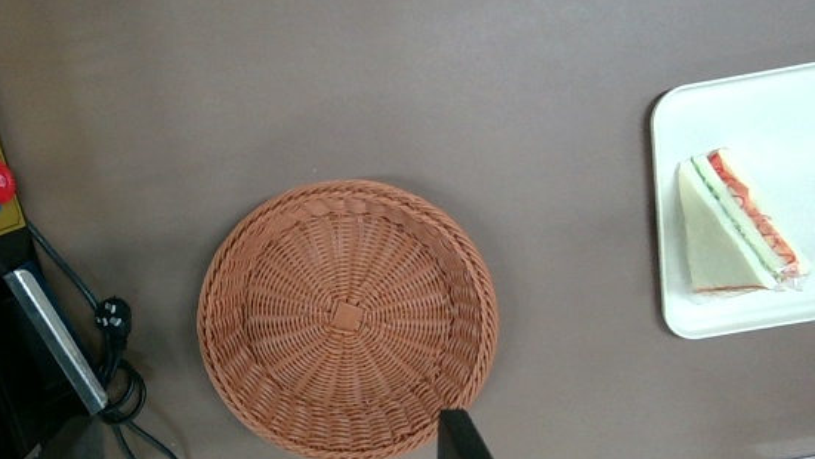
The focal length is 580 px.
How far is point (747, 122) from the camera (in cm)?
56.3
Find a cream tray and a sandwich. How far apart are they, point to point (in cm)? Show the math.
Cream tray: at (758, 128), depth ≈ 56.4 cm
Sandwich: at (734, 227), depth ≈ 53.0 cm
Difference across the image ≈ 10.9 cm
Depth difference = 56.4 - 53.0 = 3.4 cm
Distance = sqrt(difference across the image^2 + depth difference^2) = sqrt(10.9^2 + 3.4^2) = 11.4 cm
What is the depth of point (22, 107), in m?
0.571
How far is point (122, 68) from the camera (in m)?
0.562
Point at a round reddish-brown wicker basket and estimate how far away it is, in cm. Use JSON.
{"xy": [346, 317], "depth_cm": 59.7}
